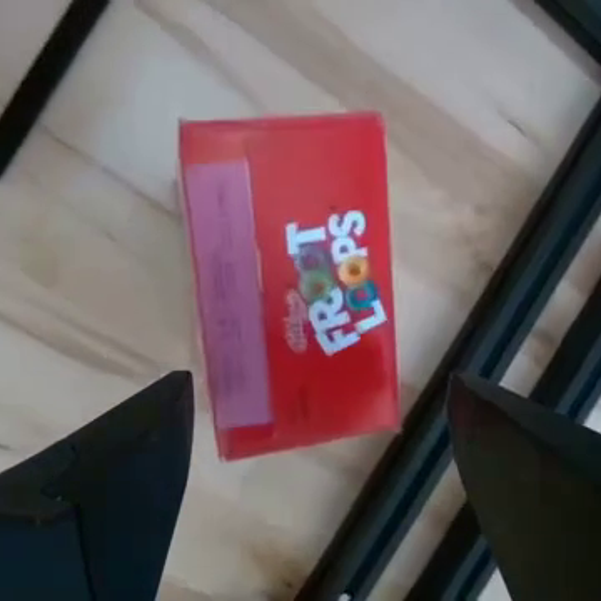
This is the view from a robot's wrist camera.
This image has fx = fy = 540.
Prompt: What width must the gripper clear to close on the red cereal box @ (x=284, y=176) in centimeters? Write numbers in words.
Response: four centimetres

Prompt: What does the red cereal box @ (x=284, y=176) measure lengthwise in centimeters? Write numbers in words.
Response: seven centimetres

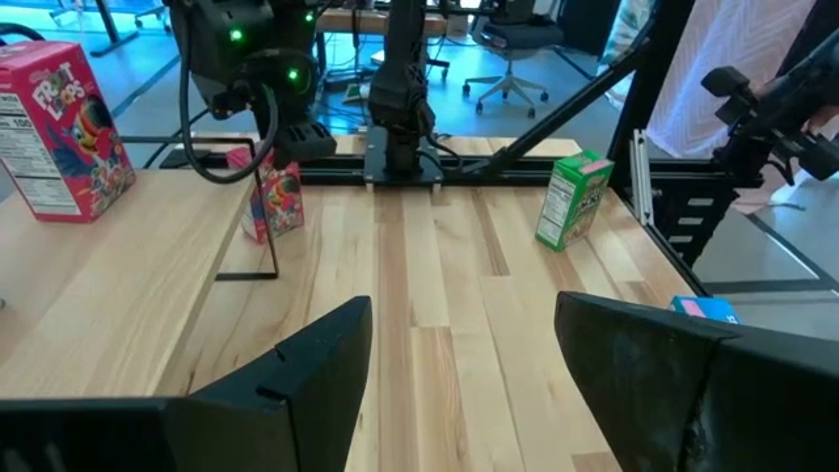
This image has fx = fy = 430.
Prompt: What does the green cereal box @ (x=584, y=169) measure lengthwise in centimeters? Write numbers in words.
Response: fourteen centimetres

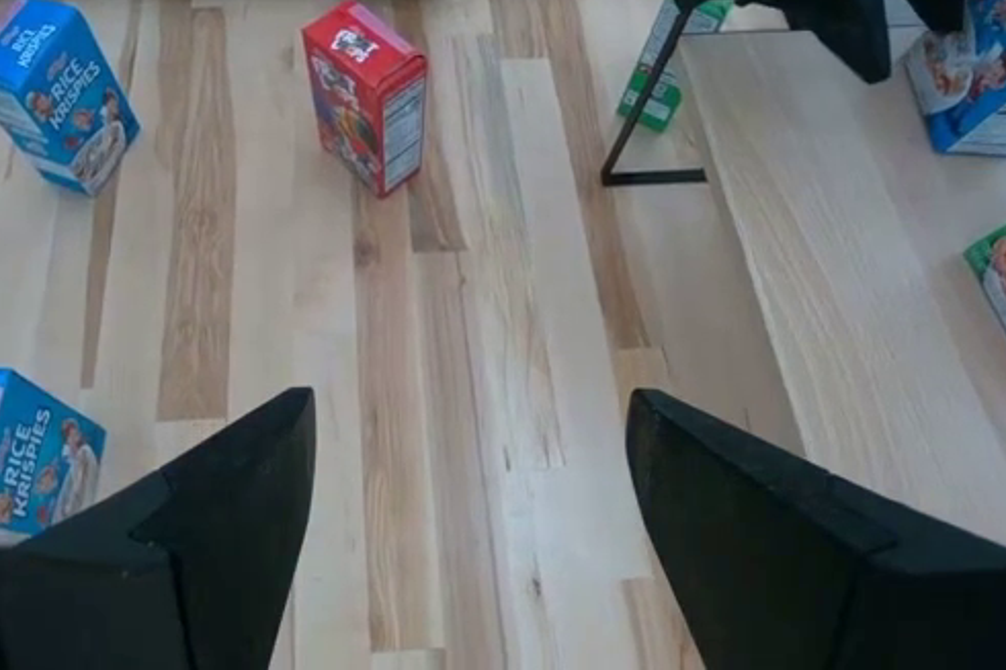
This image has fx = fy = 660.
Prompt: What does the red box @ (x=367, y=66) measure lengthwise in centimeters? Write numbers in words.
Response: thirteen centimetres

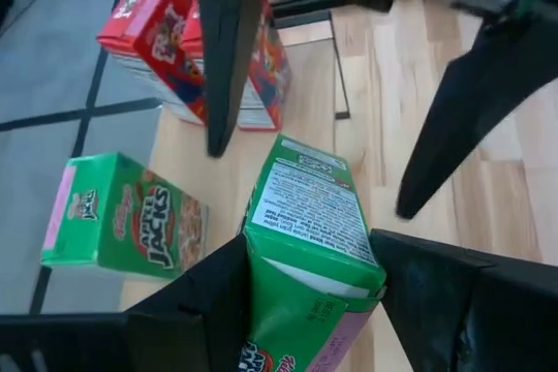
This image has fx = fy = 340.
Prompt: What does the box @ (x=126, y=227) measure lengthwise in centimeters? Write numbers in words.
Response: twelve centimetres

